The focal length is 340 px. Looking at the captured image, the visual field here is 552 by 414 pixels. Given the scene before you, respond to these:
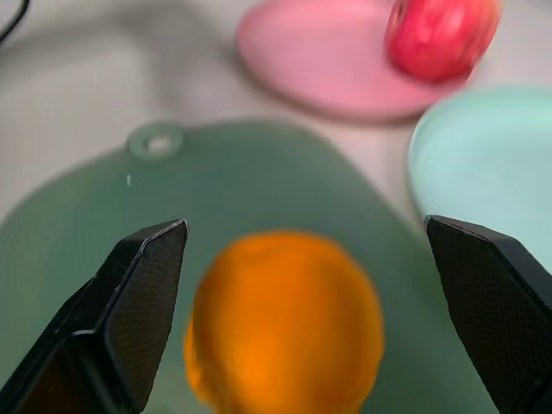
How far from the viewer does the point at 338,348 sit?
0.101m

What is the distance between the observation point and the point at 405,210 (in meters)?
0.199

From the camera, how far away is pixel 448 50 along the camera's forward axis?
9.84 inches

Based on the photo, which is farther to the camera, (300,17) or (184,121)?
(300,17)

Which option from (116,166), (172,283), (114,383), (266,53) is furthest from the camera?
(266,53)

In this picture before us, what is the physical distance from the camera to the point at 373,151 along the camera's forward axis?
0.751ft

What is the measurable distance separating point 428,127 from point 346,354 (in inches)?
7.59

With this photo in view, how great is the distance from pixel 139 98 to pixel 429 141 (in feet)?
0.705

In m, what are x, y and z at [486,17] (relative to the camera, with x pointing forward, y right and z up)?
(0.243, 0.156, 0.137)

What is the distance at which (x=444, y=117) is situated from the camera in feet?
0.807

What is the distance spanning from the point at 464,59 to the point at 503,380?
262 millimetres

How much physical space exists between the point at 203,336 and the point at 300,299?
0.032m

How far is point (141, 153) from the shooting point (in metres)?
0.223

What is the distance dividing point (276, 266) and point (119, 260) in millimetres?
56

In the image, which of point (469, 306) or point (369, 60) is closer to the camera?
point (469, 306)

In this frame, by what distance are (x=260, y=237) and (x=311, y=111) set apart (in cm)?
15.5

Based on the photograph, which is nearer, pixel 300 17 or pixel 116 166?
pixel 116 166

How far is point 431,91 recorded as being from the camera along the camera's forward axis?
26.6 cm

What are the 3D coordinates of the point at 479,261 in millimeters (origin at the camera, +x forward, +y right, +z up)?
(75, 46, -12)

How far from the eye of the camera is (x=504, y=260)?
6.8 centimetres

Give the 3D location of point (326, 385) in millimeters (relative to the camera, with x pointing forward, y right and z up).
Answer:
(96, 16, -51)

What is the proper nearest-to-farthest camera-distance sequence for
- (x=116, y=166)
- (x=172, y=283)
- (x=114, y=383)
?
(x=114, y=383) → (x=172, y=283) → (x=116, y=166)

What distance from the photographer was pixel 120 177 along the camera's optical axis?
211 millimetres
